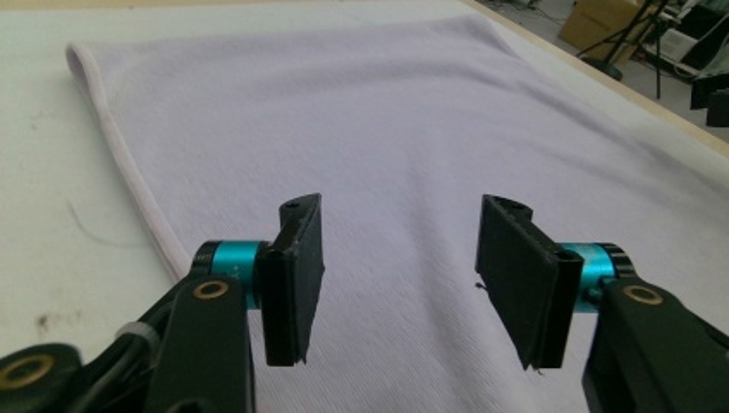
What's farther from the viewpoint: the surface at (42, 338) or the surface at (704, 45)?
The surface at (704, 45), it's more distant.
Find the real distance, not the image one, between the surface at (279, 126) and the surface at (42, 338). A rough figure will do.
About 15 cm apart.
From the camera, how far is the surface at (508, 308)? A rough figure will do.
I'd say 9 cm.
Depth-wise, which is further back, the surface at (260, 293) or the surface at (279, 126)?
The surface at (279, 126), by depth.
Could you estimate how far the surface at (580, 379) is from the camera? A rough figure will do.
Roughly 15 cm from the viewpoint.
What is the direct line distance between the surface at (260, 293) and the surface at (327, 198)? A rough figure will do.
~12 cm
